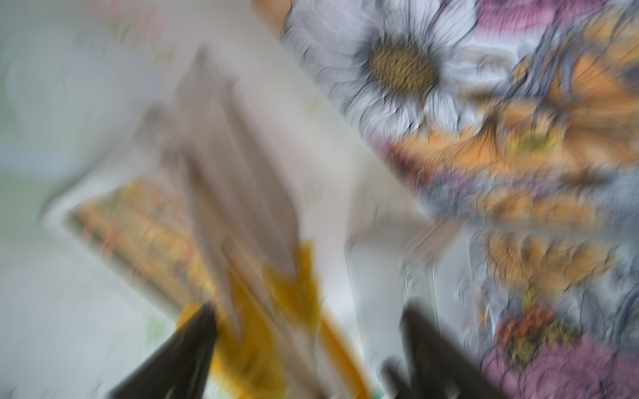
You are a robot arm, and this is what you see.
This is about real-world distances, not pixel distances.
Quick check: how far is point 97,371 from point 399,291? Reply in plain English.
Roughly 0.38 m.
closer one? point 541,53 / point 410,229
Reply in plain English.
That's point 541,53.
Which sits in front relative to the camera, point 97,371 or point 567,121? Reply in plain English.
Point 97,371 is closest.
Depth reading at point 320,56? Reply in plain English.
Somewhere near 0.36 m.
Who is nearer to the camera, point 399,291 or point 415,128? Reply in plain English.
Point 399,291, I think.
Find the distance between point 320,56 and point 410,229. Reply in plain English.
Just about 0.33 m.
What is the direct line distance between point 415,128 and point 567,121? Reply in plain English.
I'd say 0.20 m.
